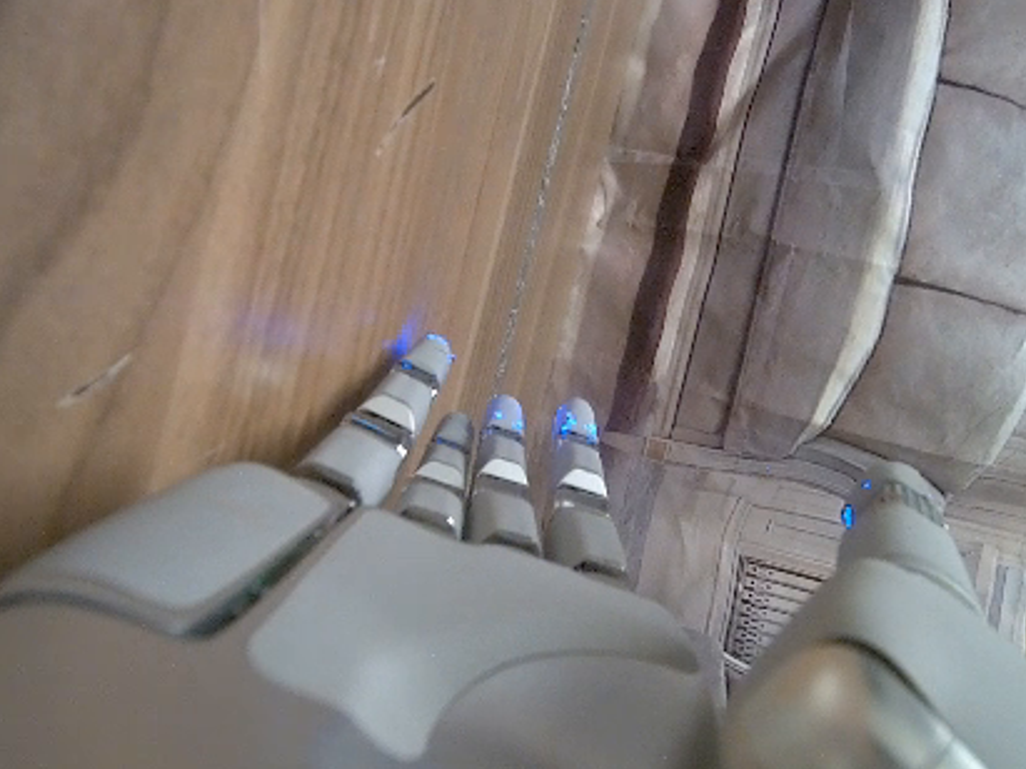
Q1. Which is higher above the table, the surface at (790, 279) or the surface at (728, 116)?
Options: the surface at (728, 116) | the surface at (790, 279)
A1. the surface at (790, 279)

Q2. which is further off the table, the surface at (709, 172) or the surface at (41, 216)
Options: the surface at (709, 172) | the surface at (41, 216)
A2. the surface at (709, 172)

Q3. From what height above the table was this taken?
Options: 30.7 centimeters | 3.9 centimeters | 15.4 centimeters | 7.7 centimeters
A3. 7.7 centimeters

